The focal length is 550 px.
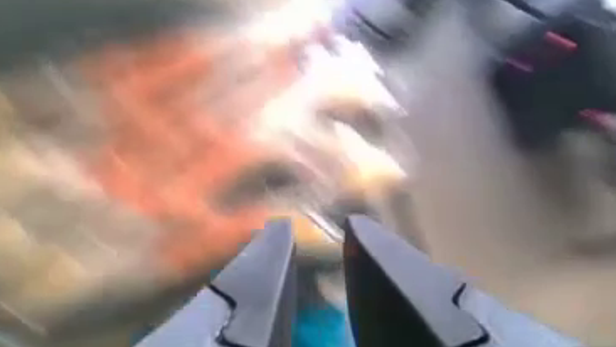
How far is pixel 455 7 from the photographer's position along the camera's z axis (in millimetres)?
2760

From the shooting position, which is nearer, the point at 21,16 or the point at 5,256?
the point at 5,256

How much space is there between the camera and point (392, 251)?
3.48 inches

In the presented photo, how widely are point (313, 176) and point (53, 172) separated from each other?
113 millimetres

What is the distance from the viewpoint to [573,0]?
8.382 ft

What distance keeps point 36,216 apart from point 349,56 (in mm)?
167

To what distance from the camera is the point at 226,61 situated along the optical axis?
0.836 feet

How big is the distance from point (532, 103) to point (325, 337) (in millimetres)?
2685

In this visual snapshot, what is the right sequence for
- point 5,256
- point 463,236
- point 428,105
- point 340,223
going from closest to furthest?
point 5,256
point 340,223
point 463,236
point 428,105

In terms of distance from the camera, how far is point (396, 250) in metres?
0.088

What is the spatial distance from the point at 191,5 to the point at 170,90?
0.155 feet

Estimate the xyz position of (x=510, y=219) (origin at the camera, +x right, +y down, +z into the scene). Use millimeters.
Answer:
(816, 184, 2286)

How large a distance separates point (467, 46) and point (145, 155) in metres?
2.640

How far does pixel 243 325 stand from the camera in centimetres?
6.4

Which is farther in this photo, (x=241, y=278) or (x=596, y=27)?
(x=596, y=27)

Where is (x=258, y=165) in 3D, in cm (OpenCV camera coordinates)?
(-2.3, -0.4, 24.7)

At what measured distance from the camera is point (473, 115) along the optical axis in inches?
96.03

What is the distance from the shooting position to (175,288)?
0.735 ft

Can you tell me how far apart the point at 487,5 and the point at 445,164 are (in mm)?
1018

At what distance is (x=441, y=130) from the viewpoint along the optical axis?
2241 millimetres

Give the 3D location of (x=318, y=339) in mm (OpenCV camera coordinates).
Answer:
(4, 74, 250)

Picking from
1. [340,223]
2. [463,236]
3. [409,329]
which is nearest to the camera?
[409,329]

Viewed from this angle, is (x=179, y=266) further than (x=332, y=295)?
No
